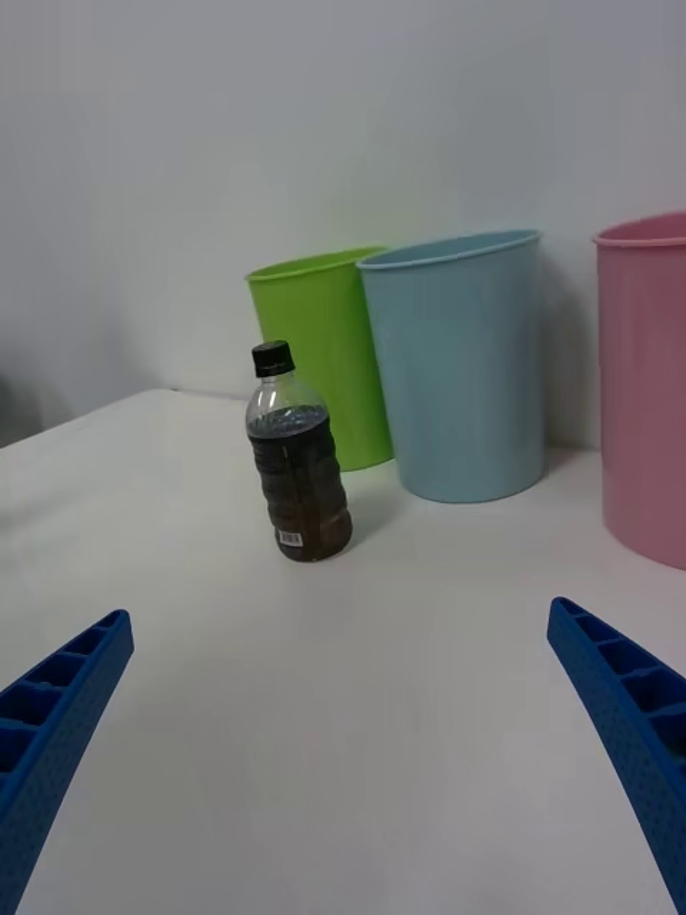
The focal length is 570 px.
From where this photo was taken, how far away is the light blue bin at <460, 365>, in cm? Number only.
46

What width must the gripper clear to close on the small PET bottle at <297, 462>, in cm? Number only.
6

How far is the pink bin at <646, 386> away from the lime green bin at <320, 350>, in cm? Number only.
31

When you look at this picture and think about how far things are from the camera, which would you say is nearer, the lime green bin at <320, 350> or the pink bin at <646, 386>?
pink bin

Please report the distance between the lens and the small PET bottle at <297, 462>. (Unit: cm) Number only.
44

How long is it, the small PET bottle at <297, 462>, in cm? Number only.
18

